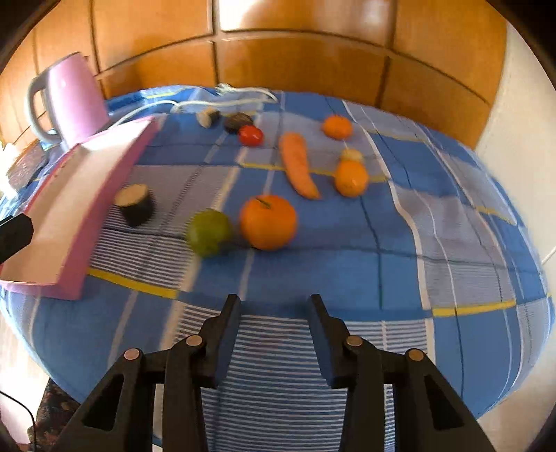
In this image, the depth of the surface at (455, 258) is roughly 14.7 centimetres.
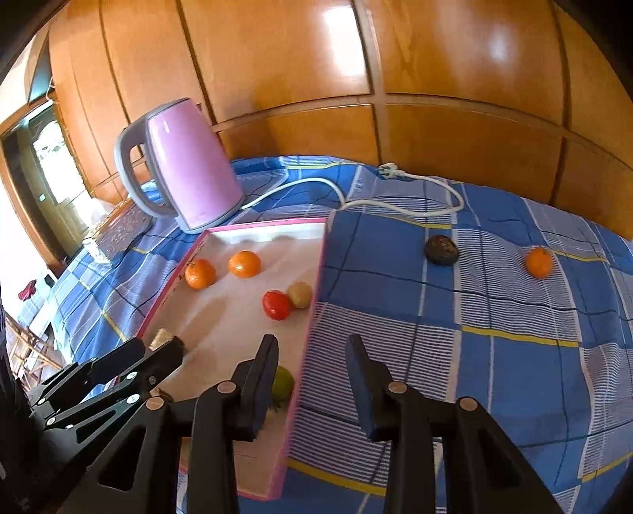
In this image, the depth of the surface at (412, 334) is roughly 20.4 centimetres.
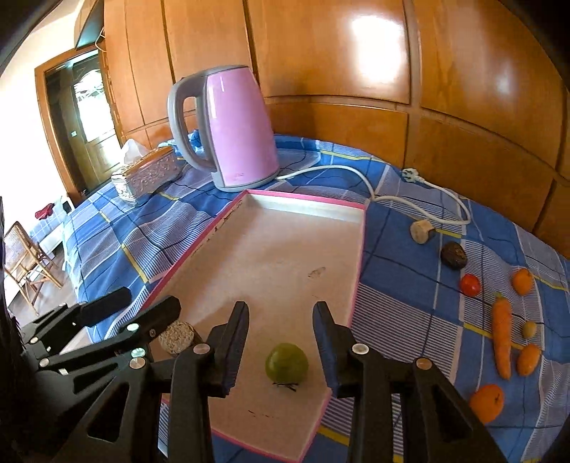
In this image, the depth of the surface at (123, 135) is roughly 102.5 centimetres.
